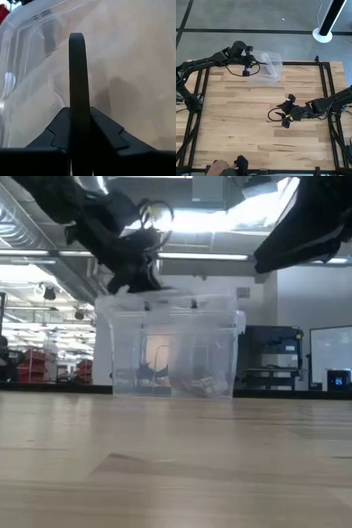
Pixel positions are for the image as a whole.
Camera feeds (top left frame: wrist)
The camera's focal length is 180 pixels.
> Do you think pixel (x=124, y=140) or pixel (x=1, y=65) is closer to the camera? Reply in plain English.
Pixel (x=124, y=140) is the nearer one.
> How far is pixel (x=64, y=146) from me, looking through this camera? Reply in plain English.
The depth is 6.1 centimeters.
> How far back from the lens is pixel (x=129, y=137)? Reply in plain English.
It's about 7.2 centimeters away.
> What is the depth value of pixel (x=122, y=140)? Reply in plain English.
Somewhere near 6.8 centimeters.
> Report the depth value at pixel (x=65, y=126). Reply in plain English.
That's 7.7 centimeters.
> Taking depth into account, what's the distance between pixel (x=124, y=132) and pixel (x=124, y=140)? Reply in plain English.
0.7 centimeters or so.
